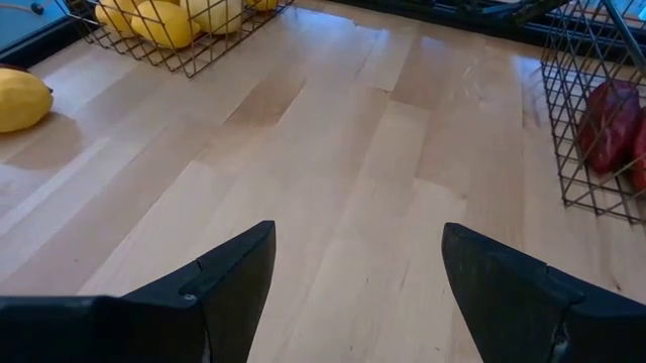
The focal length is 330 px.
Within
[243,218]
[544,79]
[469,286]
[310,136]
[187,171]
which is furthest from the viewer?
[544,79]

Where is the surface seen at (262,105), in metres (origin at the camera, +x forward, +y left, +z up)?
(0.336, 0.065, 0.082)

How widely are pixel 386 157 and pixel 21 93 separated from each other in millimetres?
322

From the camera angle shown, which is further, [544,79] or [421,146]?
[544,79]

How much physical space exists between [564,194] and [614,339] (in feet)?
0.931

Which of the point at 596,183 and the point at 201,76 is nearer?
the point at 596,183

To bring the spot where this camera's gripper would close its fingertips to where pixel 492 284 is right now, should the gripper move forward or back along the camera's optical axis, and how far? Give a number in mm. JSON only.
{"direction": "back", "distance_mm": 30}

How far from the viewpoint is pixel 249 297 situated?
8.2 cm

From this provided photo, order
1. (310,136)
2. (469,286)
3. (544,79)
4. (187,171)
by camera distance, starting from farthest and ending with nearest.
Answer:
(544,79) > (310,136) > (187,171) > (469,286)

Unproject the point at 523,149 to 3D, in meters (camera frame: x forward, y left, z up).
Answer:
(0.318, -0.193, 0.034)

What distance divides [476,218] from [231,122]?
23.8cm

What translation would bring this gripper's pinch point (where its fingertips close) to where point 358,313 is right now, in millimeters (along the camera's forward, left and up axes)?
(103, -11, -65)

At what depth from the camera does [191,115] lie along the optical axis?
1.053 feet

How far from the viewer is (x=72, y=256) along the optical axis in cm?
22.5

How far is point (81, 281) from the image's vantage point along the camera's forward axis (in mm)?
214

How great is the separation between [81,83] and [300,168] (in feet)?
0.857

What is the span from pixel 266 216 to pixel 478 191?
0.181m

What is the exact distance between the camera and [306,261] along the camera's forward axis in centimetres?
23.3

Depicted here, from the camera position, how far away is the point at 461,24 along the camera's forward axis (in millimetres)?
461

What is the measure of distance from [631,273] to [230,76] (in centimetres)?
40.2

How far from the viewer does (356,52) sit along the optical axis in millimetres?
409

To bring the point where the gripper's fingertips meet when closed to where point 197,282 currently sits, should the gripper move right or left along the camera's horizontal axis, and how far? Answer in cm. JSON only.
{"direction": "left", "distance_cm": 3.6}

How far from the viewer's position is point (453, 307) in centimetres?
21.9

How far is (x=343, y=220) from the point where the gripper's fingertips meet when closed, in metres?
0.146

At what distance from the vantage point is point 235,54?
392 mm

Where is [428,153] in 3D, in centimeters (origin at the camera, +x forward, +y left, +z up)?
(30.7, -9.6, 2.9)

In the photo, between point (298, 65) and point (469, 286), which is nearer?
point (469, 286)
